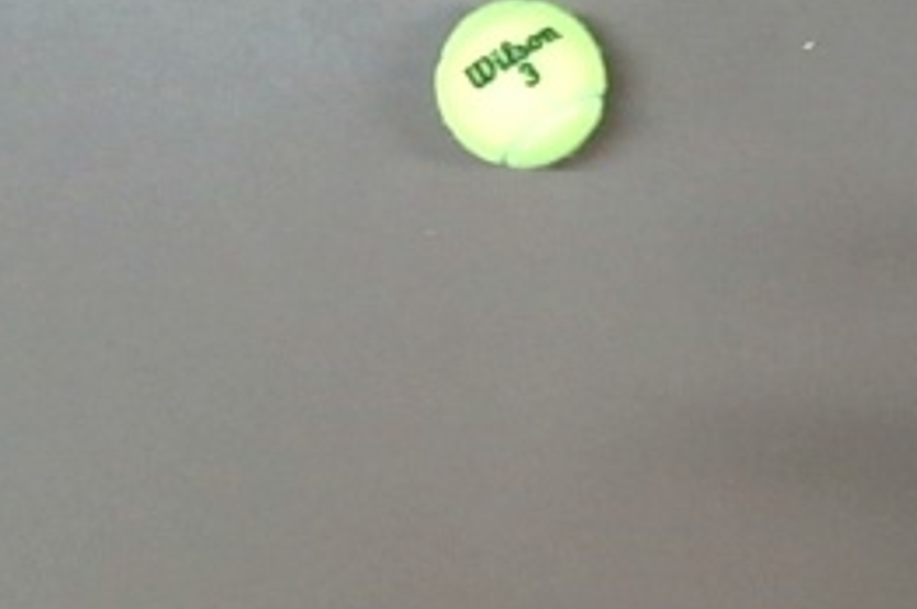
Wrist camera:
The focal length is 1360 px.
* **true width of the tennis ball at [519, 71]:** 6.8 centimetres
